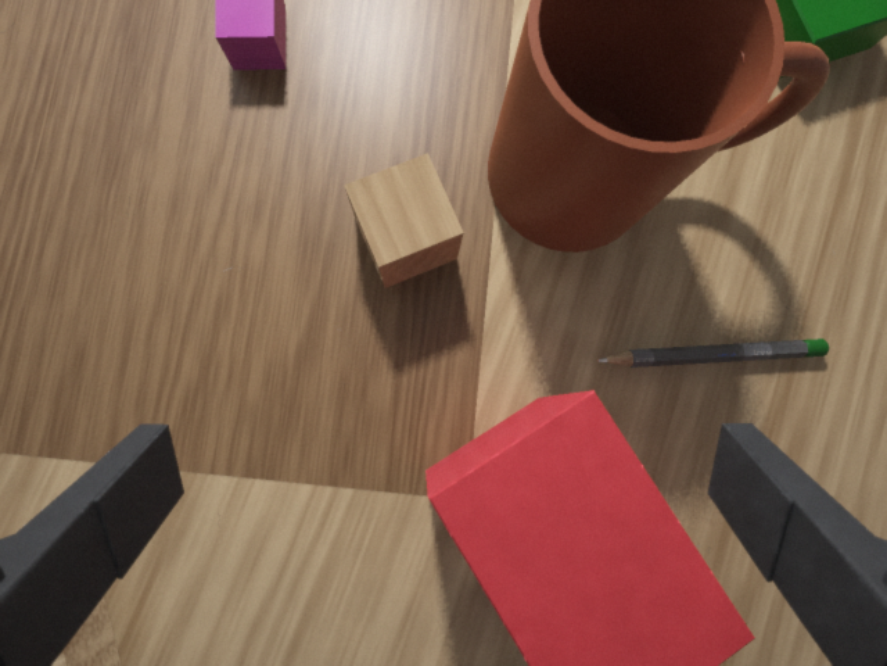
What is the up/down distance the TCP must travel in the tool frame to align with the block at pixel column 835, row 24?
(1) down: 0.101 meters (2) up: 0.101 meters
Answer:
2
For alignment with the block at pixel column 581, row 544, would you move the gripper left or right?
(1) left (2) right
Answer:
2
What is the lateral distance, with direction, from the gripper tips to the mug at pixel column 638, row 95?
(1) left: 0.079 meters (2) right: 0.079 meters
Answer:
2
